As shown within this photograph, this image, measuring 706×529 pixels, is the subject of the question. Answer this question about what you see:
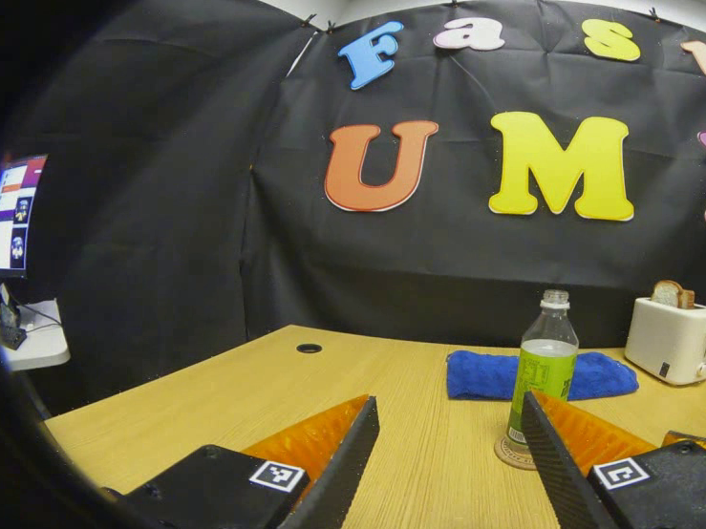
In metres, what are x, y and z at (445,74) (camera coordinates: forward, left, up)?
(0.642, -0.197, 0.578)

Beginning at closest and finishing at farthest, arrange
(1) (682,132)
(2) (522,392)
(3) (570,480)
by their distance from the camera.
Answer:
(3) (570,480), (2) (522,392), (1) (682,132)

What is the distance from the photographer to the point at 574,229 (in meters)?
0.497

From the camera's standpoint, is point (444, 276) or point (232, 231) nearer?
point (444, 276)

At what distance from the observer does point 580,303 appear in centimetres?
49.2

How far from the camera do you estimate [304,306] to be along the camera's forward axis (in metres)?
0.799

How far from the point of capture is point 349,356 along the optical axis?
55.3 cm

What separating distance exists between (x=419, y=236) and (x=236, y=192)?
21.06 inches

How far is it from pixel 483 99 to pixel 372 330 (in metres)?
0.690

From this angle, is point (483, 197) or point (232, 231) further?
point (232, 231)

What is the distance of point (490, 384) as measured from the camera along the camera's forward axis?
0.389m

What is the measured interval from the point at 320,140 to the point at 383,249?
0.398 metres

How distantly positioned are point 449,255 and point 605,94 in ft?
2.060

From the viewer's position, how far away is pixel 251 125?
806 millimetres

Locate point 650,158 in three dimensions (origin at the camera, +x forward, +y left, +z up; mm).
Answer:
(399, -632, 294)

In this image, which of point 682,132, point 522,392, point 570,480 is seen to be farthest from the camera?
point 682,132

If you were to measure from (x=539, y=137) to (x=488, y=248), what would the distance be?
0.317 m

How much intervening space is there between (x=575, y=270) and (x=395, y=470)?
53.9 cm

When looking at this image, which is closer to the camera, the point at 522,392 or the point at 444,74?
the point at 522,392

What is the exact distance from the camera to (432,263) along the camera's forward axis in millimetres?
625

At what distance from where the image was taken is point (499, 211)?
0.568 meters

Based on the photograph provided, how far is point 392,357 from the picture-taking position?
1.800ft

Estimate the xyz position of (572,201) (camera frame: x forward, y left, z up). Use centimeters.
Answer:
(49.8, -44.2, 15.9)
